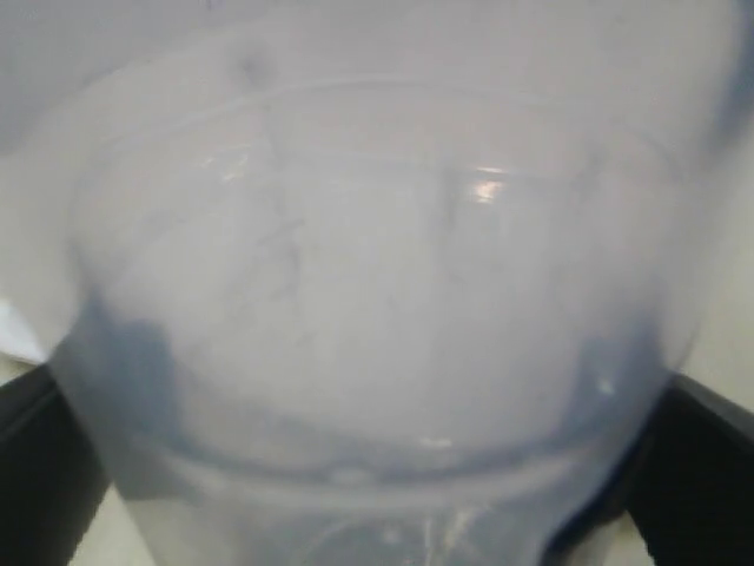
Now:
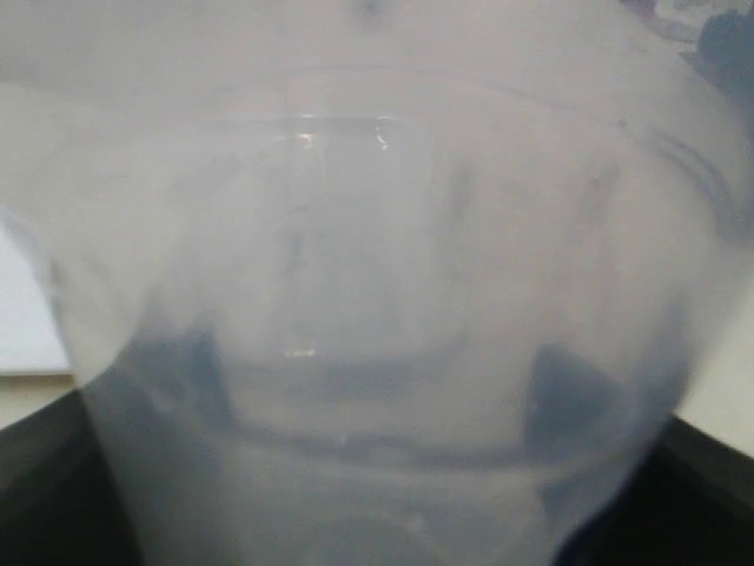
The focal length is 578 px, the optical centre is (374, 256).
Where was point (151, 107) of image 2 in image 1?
[359, 146]
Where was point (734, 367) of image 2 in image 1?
out of view
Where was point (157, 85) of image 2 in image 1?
[369, 124]
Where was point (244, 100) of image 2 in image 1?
[450, 146]
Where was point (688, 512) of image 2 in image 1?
on the gripper
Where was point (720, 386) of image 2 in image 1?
out of view
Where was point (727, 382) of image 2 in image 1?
out of view
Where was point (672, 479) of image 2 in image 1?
on the gripper
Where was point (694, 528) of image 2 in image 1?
on the gripper
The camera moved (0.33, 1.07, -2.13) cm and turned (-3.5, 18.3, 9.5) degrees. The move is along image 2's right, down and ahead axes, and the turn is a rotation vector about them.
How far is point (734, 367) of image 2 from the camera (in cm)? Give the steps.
Match in image 1: out of view, so can't triangulate
Estimated depth ≈ 20.6 cm
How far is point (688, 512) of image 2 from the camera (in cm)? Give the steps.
Match in image 1: it moves with the camera, so can't triangulate
Estimated depth ≈ 7.5 cm
